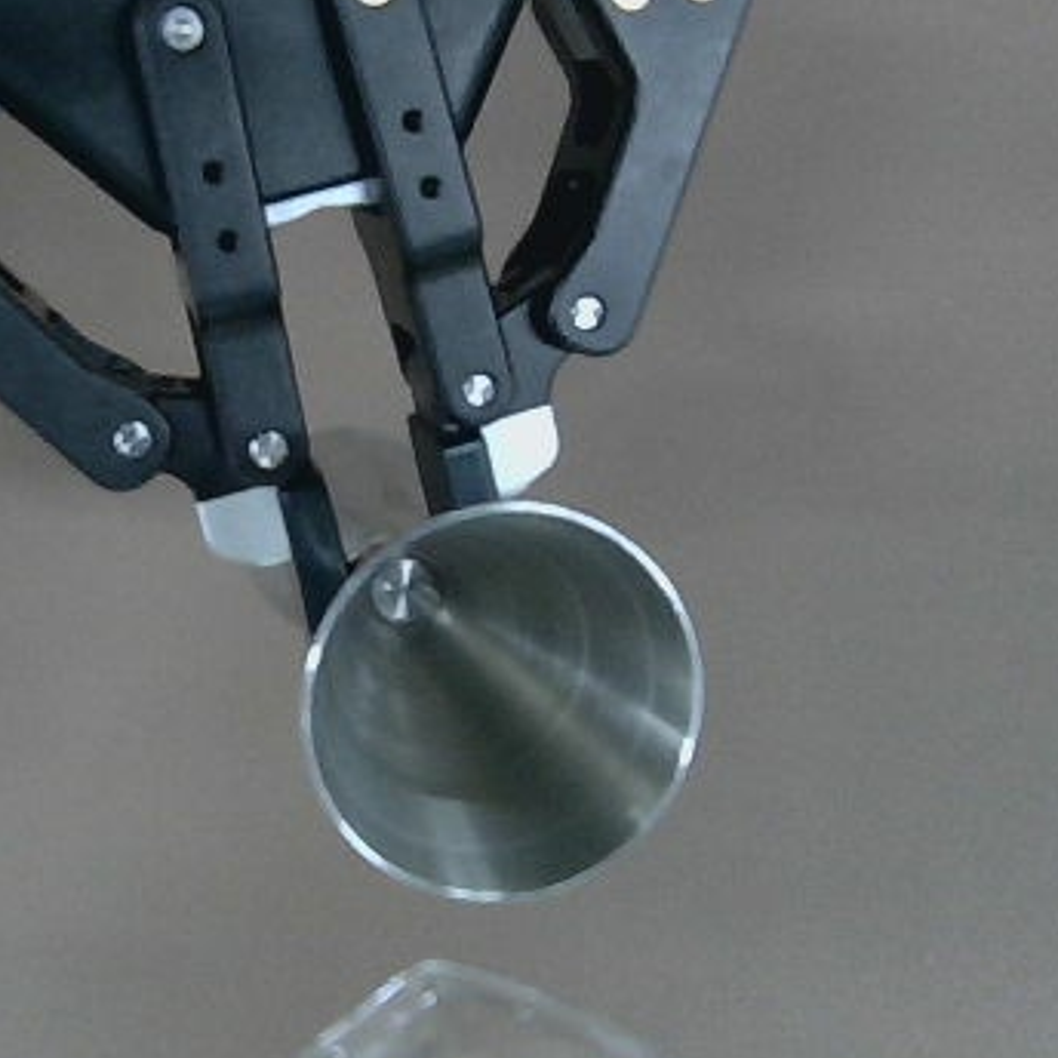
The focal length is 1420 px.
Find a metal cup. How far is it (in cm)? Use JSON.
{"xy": [505, 662], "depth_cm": 20.6}
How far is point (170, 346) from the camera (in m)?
0.380
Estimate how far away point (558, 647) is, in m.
0.195
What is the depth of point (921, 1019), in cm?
35.0
